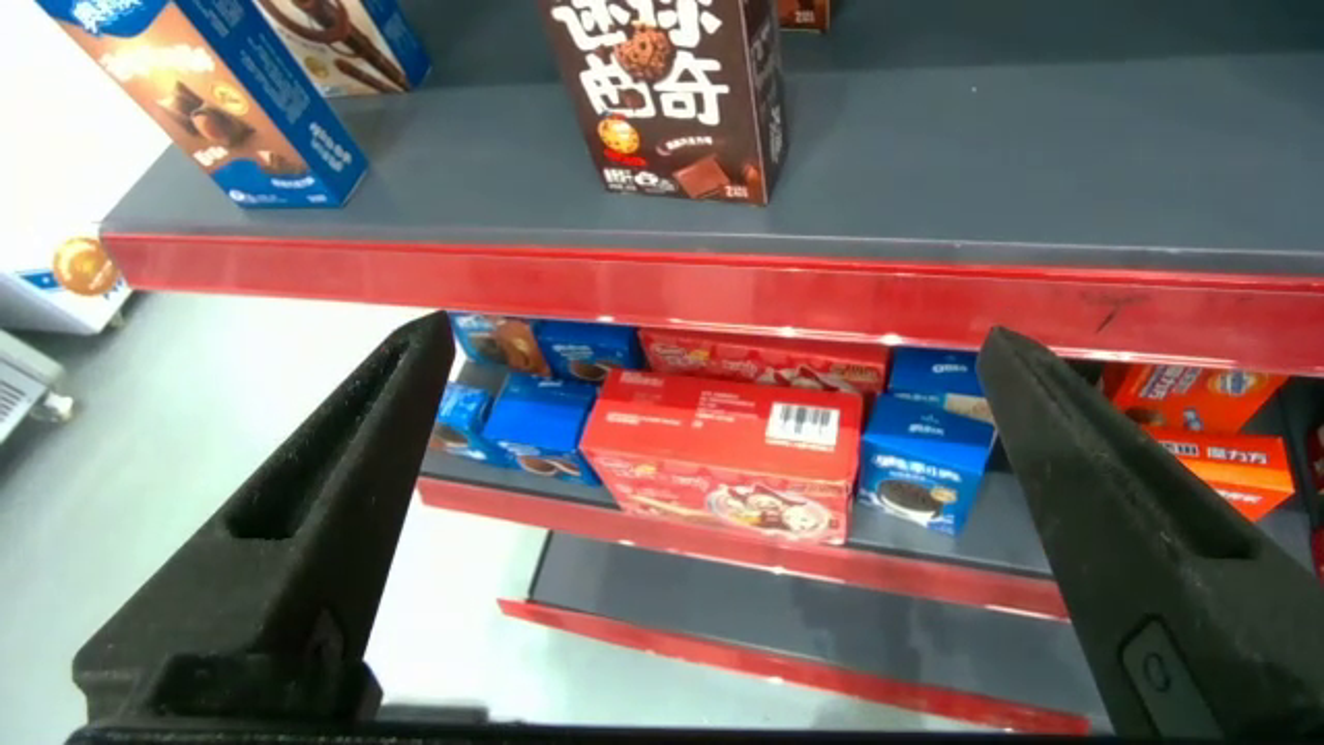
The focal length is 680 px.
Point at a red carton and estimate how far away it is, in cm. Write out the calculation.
Pixel: (718, 454)
Endpoints: (582, 441), (855, 471)
Size in pixels = sqrt((855 - 582)^2 + (471 - 441)^2) = 275 px
True size ≈ 23.9 cm
Depth = focal length * true size / size in pixels = 680 * 23.9 / 275 = 59.1 cm
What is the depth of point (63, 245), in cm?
184.4
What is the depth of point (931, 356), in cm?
58.7
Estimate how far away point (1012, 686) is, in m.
0.931
